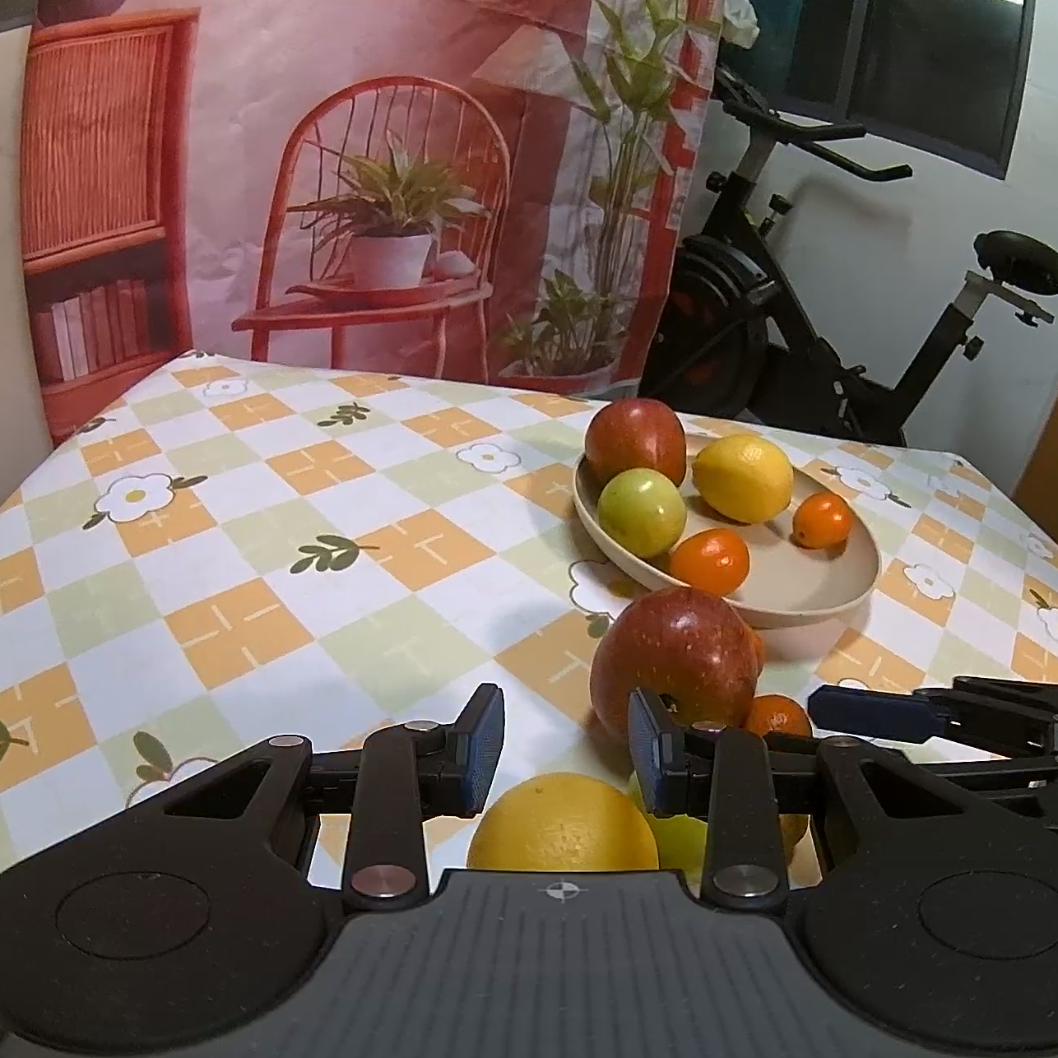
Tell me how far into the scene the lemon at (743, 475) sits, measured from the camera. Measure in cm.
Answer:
36.3
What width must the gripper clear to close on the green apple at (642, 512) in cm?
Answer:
4.8
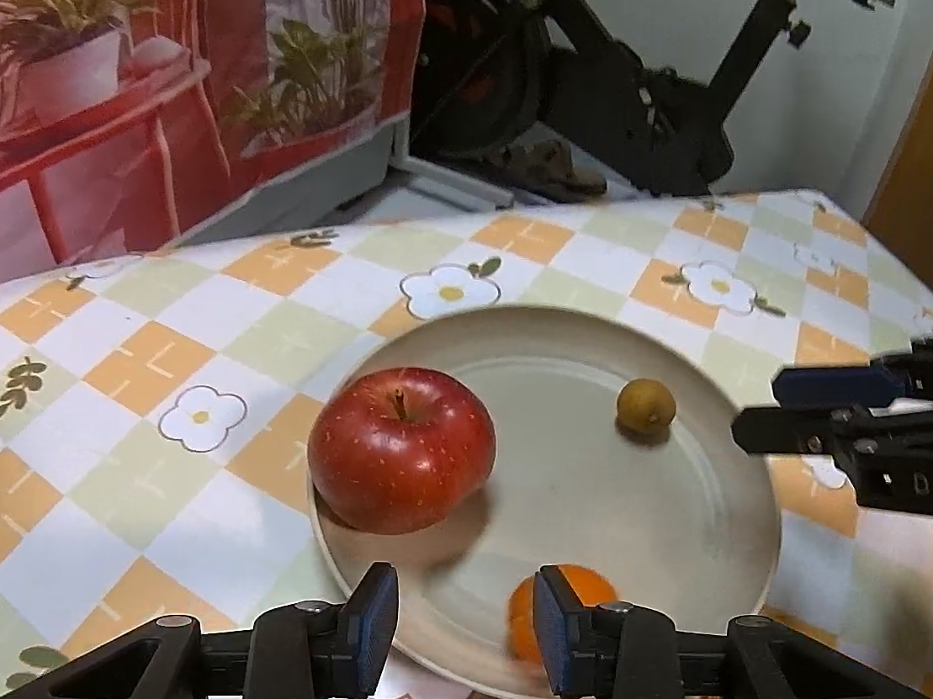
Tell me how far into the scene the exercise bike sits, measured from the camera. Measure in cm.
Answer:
114.5
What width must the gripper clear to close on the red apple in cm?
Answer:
6.5
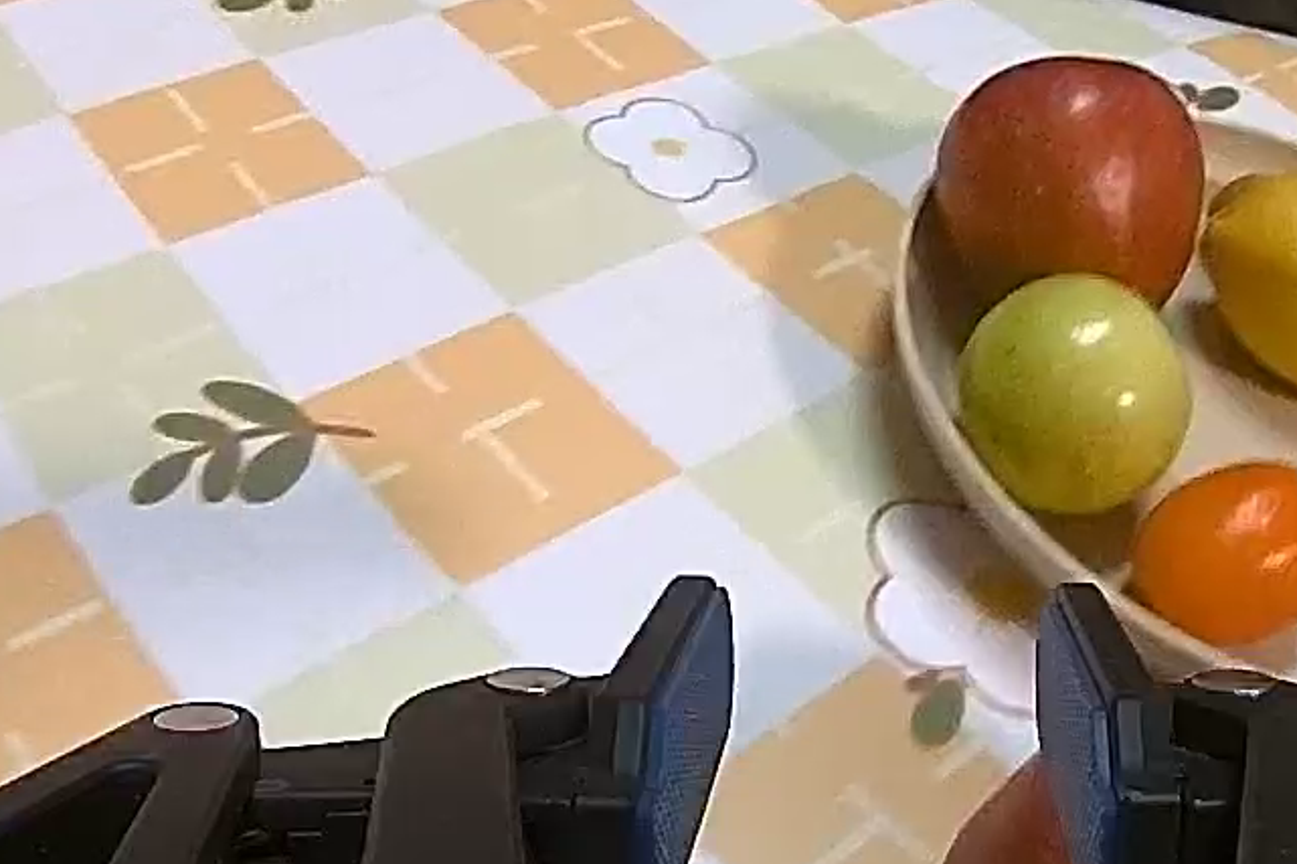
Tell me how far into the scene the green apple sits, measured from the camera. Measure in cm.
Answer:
29.1
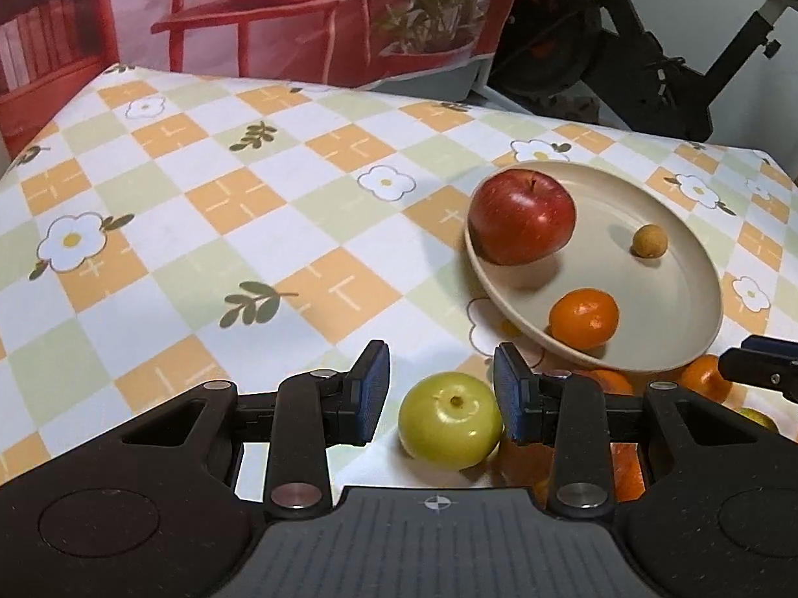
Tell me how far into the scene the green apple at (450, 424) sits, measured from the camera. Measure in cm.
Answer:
19.9
